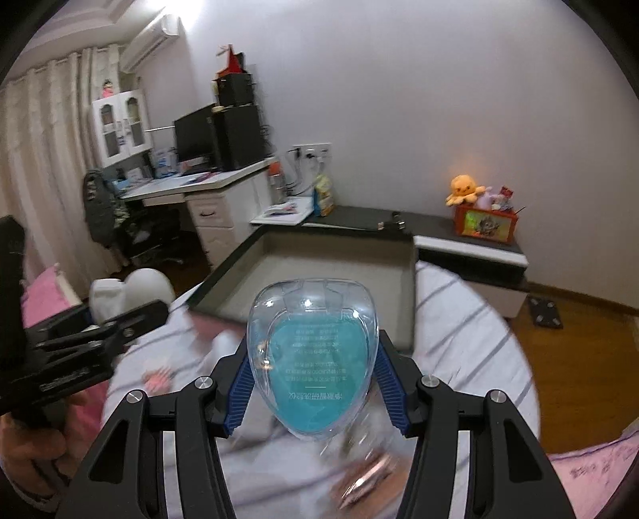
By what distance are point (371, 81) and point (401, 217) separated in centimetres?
78.3

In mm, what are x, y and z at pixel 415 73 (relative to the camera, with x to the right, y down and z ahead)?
(513, -1017, 856)

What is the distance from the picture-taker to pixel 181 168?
1.788 metres

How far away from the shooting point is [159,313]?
143 millimetres

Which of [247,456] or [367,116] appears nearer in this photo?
[247,456]

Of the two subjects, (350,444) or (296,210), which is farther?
(296,210)

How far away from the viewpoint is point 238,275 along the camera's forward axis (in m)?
0.396

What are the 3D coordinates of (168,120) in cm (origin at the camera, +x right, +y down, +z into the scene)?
(-131.0, -137.8, 159.3)

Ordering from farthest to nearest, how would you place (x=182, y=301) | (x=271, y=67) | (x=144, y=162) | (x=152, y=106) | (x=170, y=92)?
(x=144, y=162)
(x=152, y=106)
(x=170, y=92)
(x=271, y=67)
(x=182, y=301)

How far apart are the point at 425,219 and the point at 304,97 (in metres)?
0.988

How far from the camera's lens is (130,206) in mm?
1558

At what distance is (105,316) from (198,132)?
174.3 cm

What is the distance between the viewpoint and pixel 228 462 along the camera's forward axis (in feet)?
0.572

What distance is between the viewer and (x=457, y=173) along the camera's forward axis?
3.552 ft

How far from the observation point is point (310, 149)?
4.425ft

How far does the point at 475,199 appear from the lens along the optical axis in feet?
3.120

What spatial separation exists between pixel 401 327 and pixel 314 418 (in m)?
0.233
